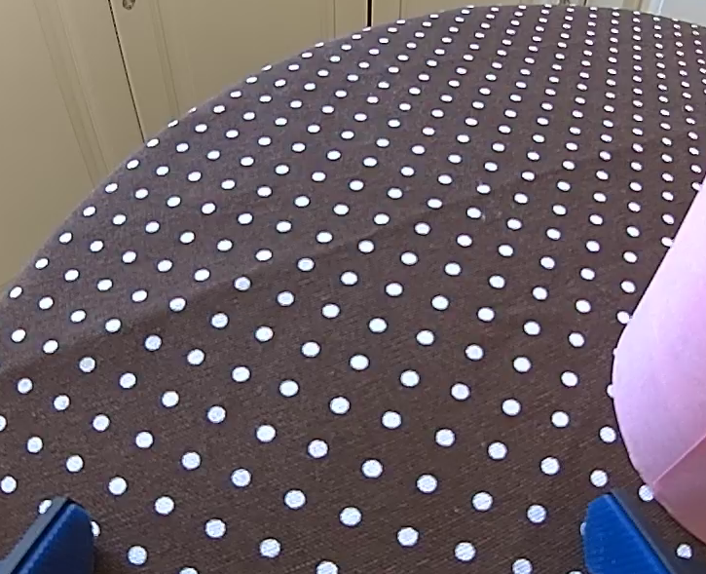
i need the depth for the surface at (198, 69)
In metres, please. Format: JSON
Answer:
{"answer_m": 0.856}
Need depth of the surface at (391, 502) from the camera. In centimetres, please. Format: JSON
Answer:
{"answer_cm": 11.6}
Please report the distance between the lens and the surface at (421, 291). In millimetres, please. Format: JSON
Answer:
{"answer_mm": 151}
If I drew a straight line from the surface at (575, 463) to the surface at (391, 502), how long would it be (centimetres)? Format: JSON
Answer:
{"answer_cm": 4.2}
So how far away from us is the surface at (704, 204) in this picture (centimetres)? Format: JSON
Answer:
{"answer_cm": 10.0}
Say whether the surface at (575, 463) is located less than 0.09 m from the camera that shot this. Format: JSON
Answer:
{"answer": false}
